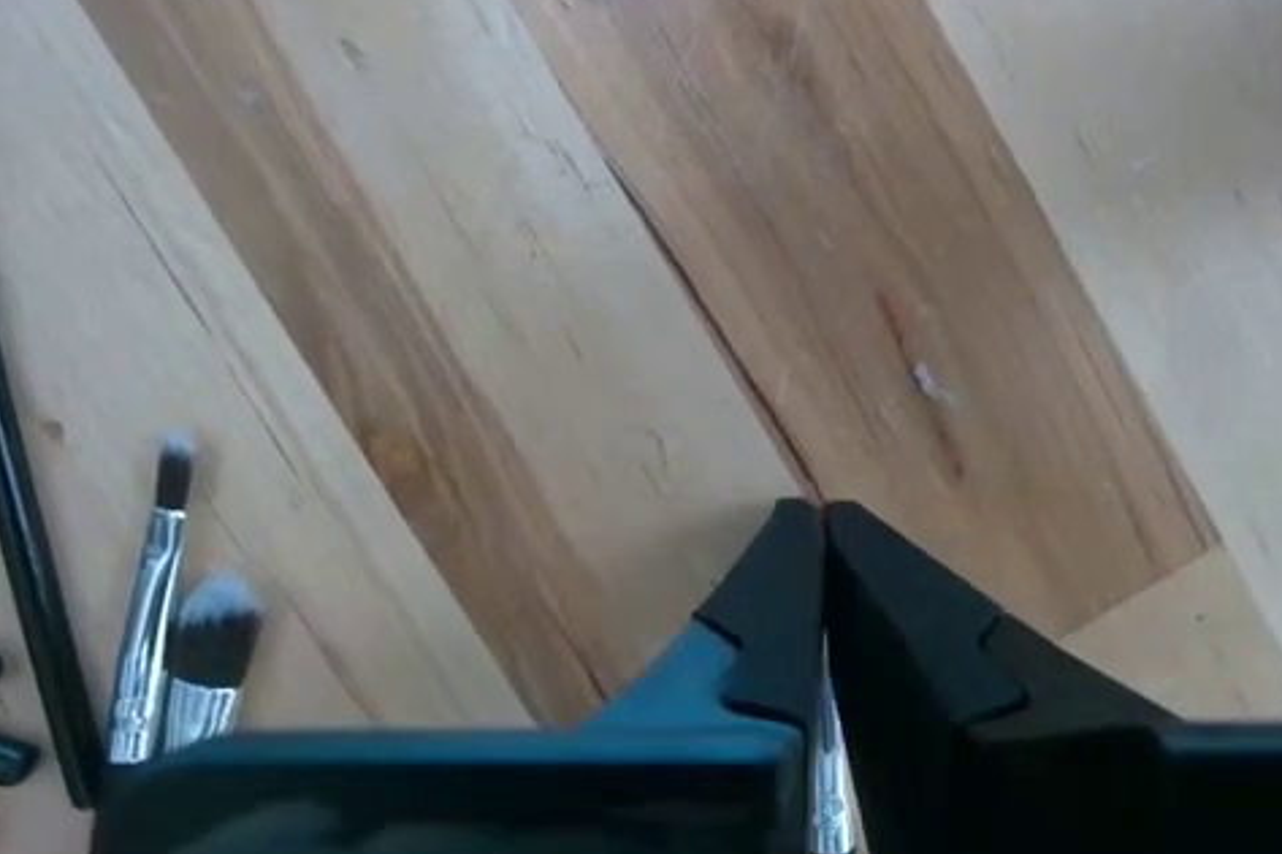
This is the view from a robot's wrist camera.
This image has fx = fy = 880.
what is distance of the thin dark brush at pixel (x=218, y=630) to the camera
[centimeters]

8.7

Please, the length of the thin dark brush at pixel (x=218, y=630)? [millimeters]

11

